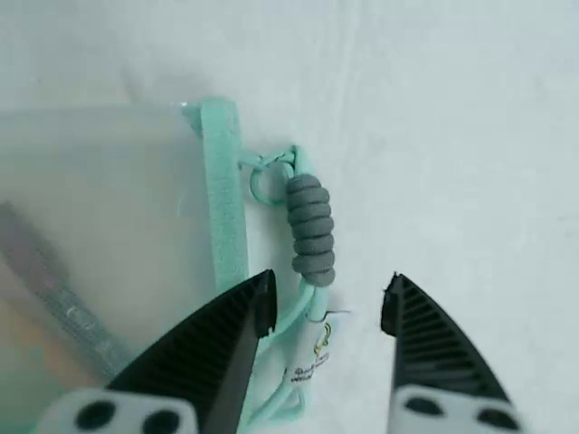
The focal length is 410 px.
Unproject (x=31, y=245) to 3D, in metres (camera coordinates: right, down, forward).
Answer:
(-0.108, 0.011, 0.165)

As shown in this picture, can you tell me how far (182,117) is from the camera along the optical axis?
0.163 m

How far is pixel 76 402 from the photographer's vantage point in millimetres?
73

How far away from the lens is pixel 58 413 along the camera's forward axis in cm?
7.1

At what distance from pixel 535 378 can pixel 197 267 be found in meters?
0.155

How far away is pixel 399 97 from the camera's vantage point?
0.545 feet

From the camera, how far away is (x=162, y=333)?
172mm

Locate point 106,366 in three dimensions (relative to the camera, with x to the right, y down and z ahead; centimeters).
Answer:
(-8.0, 6.2, 17.1)

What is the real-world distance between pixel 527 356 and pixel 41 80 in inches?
9.15

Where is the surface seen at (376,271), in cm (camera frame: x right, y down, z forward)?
(3.3, 2.3, 17.3)

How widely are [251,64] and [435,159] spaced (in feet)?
0.276

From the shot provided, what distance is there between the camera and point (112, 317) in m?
0.169

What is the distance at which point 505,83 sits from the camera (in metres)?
0.167

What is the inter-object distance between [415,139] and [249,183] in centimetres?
7.1

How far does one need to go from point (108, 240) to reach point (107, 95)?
58mm

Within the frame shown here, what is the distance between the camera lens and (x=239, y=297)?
0.385 feet

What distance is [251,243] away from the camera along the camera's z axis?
170 millimetres

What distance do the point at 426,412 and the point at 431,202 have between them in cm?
11.0
